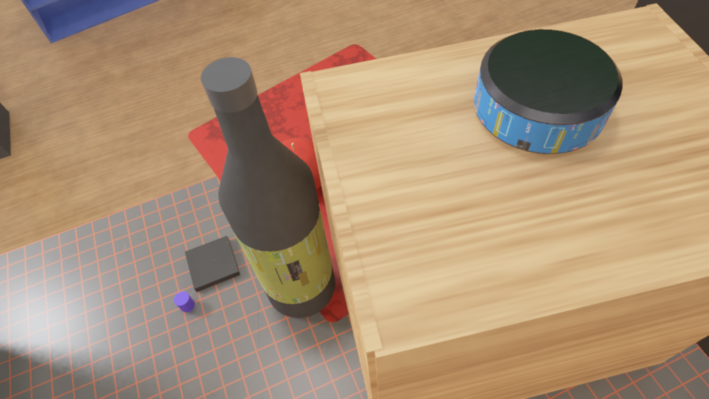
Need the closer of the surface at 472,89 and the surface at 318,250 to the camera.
the surface at 472,89
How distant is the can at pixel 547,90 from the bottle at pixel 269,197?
about 19.6 cm
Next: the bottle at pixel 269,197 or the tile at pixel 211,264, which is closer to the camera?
the bottle
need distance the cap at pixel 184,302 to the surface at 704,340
about 88.8 cm
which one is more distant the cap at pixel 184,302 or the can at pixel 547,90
the cap
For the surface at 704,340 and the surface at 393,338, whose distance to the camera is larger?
the surface at 704,340
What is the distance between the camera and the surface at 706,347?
about 86.2 cm
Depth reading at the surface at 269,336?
about 50.3 cm
